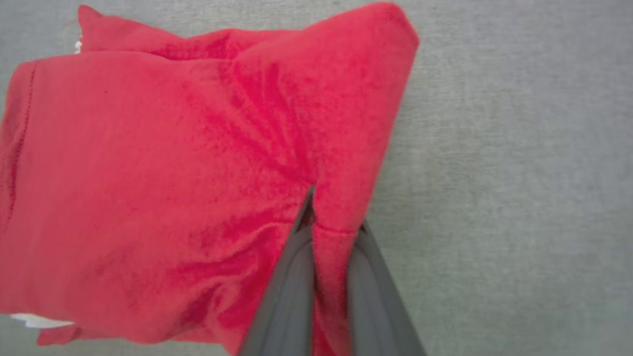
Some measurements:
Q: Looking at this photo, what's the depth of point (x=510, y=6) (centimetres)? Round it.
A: 14
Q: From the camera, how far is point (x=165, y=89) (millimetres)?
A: 144
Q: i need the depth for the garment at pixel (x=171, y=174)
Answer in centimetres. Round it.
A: 14
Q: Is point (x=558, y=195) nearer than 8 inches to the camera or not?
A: Yes
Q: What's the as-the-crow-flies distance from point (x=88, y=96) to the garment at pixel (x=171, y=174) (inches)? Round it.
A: 3
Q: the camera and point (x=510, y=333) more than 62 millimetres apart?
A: Yes
